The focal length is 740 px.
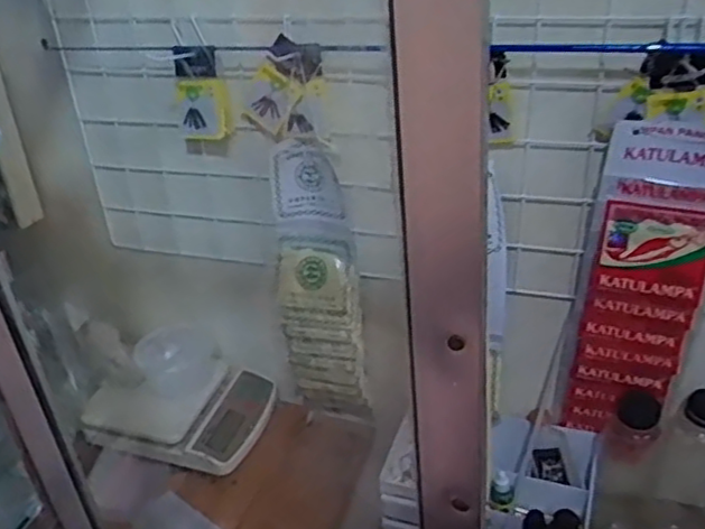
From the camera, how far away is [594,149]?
0.689 meters

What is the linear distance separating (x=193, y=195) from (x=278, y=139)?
0.146 metres

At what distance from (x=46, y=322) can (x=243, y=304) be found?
23.5 cm

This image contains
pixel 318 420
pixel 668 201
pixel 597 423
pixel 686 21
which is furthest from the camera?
pixel 318 420

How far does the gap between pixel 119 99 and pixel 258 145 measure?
17.2 cm

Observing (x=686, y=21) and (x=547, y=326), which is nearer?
(x=686, y=21)

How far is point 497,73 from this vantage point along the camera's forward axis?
2.176ft

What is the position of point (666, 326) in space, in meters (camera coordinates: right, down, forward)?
(0.307, 0.061, 0.735)

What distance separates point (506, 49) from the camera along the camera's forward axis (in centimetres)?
63.8

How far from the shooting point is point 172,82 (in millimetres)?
765

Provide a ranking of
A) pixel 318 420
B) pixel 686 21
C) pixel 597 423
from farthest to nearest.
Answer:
pixel 318 420, pixel 597 423, pixel 686 21

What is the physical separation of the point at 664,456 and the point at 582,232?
293mm

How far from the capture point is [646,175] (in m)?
0.669

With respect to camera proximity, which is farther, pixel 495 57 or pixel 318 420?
pixel 318 420

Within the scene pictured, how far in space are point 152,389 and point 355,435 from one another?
0.261 metres

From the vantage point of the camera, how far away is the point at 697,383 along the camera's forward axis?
777 millimetres

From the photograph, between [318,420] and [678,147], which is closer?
[678,147]

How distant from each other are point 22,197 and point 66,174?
0.066 meters

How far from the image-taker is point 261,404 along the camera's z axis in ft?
3.098

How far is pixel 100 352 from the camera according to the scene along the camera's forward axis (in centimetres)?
89.1

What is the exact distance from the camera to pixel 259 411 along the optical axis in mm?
905

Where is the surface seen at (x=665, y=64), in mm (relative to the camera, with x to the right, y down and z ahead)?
(252, -161, 604)

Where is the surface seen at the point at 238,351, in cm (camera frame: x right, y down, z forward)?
(-14.9, 11.3, 95.1)
